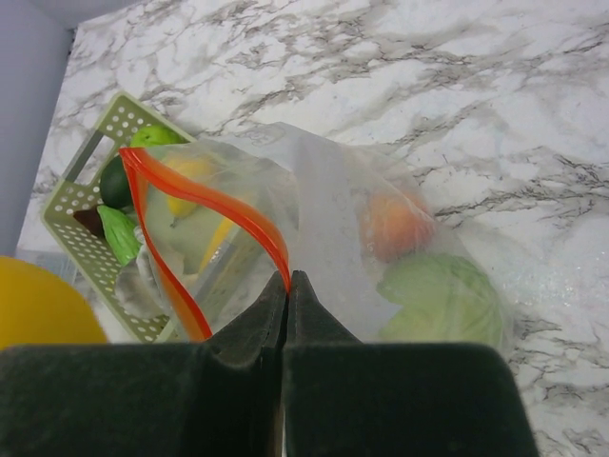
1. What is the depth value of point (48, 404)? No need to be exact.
3cm.
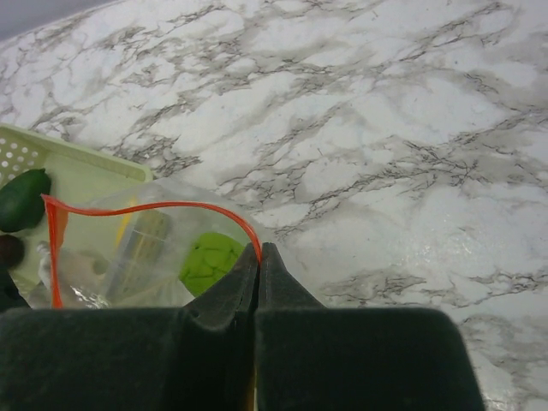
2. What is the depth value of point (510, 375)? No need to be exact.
30cm.
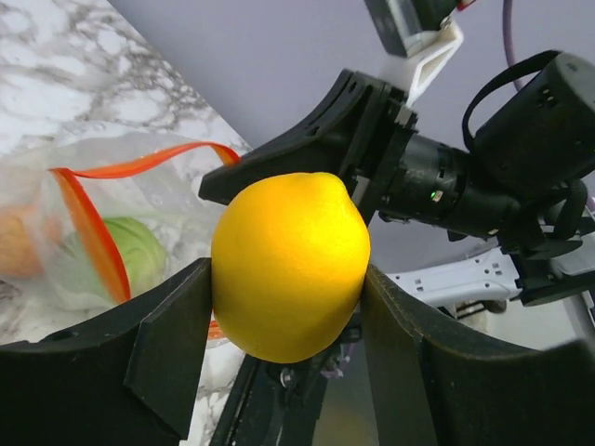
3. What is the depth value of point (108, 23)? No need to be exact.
58cm.
